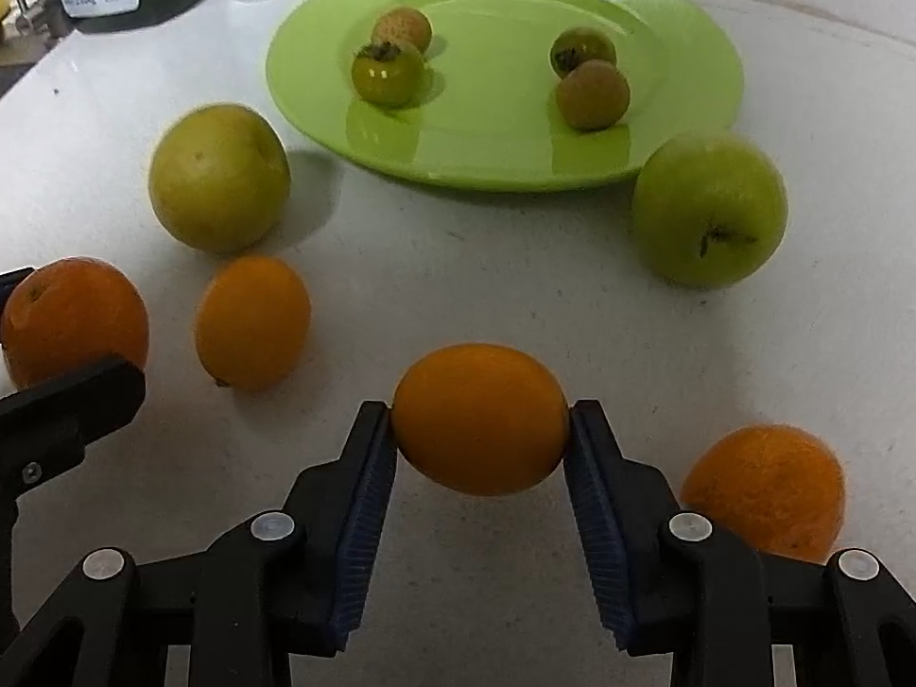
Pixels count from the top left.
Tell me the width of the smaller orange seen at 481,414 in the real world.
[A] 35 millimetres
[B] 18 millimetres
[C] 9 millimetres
[A] 35 millimetres
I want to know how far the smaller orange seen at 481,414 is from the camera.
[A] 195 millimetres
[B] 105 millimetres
[B] 105 millimetres
